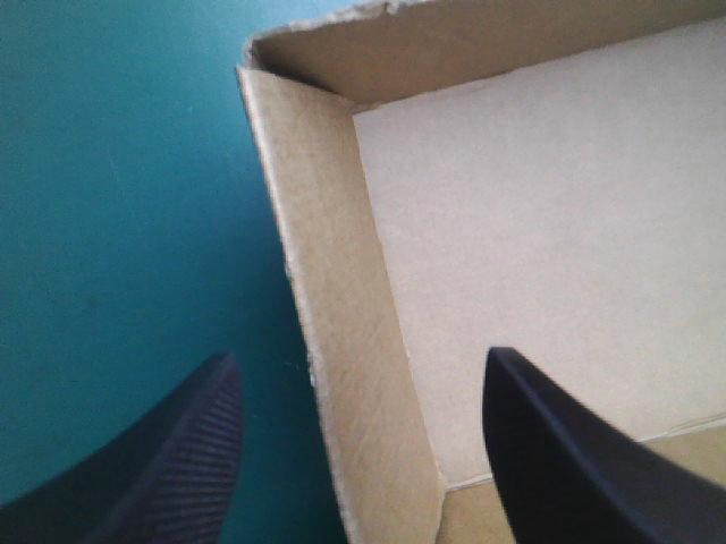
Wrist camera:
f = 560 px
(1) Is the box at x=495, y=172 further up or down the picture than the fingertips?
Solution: up
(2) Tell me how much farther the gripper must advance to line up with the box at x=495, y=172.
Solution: around 13.8 cm
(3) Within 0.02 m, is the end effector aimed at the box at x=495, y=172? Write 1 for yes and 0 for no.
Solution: 0
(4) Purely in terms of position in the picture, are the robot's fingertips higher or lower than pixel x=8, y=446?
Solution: higher
